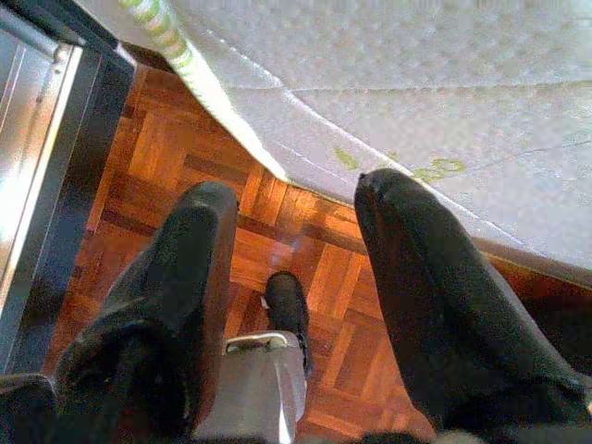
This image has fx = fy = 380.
A string stretched from the point at (351, 166) to the pale green quilted mattress at (416, 84) would measure 184 millimetres.
A string stretched from the point at (253, 287) to the point at (265, 51) would measure 592 millimetres.
A string stretched from the point at (25, 173) to the point at (497, 291) would measure 724 millimetres.
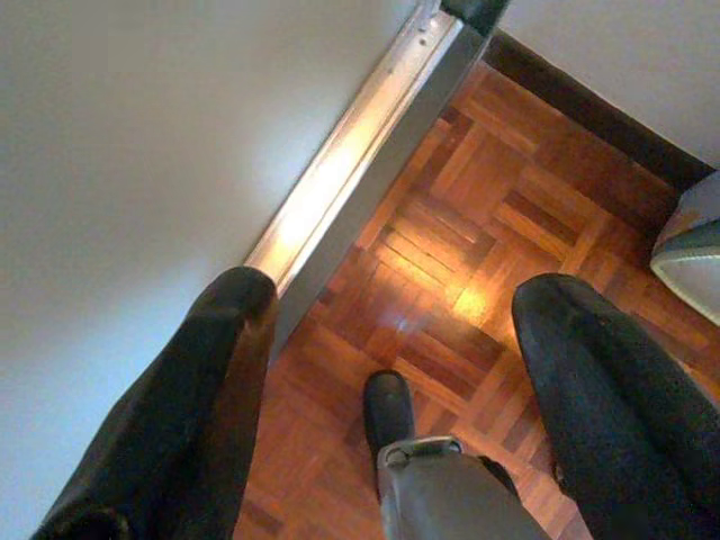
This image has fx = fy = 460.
A string stretched from the parquet floor at (495, 192) to the point at (350, 302) would measure 268 millimetres.
A string stretched from the point at (221, 347) to the point at (546, 399) would measure 60 millimetres.
A string stretched from the point at (585, 272) to the point at (404, 421) would measure 340 millimetres.
